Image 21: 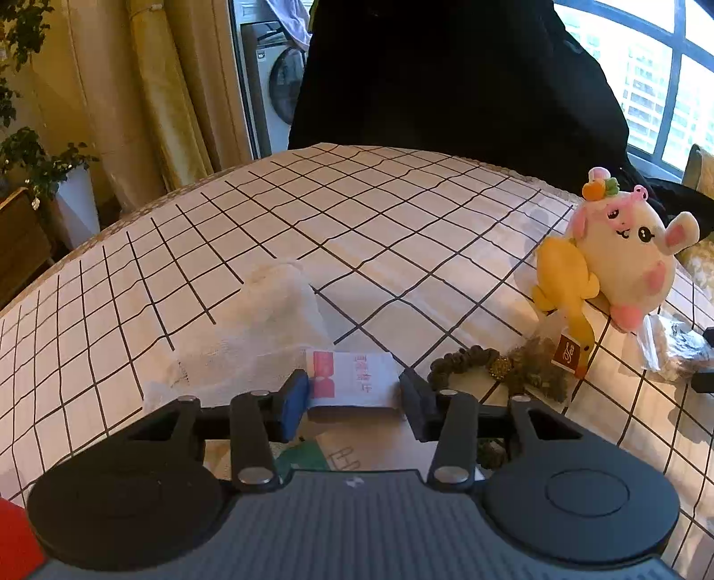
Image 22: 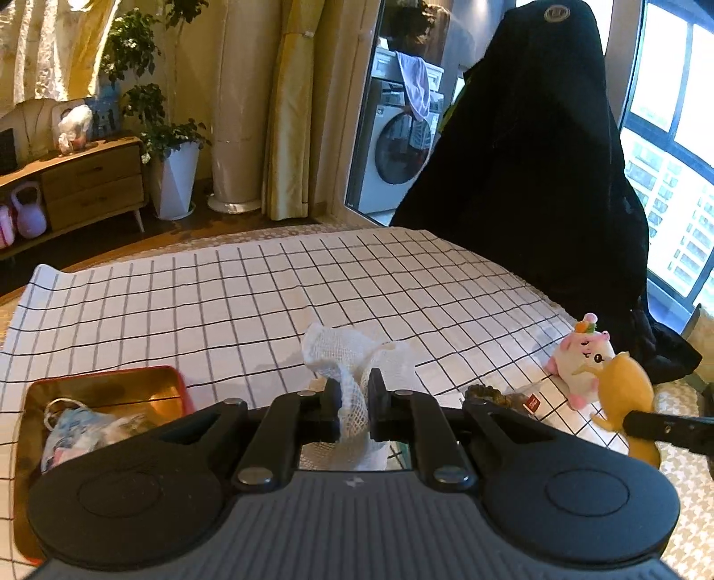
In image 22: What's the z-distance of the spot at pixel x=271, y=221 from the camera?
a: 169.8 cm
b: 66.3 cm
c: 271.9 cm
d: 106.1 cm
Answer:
a
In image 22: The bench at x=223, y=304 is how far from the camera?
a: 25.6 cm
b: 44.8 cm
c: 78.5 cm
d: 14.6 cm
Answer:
b
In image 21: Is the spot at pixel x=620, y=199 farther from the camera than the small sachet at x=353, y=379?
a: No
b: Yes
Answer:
b
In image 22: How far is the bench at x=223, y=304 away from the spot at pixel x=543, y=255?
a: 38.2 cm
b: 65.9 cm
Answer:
b
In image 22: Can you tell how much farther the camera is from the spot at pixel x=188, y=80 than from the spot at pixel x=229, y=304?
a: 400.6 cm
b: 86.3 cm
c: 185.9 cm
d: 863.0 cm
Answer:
b
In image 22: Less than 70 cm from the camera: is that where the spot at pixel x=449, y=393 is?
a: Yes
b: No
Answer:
a
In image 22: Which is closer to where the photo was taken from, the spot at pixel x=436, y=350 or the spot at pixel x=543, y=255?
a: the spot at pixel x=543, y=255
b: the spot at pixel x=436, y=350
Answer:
b
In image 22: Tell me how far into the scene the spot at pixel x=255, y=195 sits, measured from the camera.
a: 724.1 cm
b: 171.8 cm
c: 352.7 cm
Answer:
b
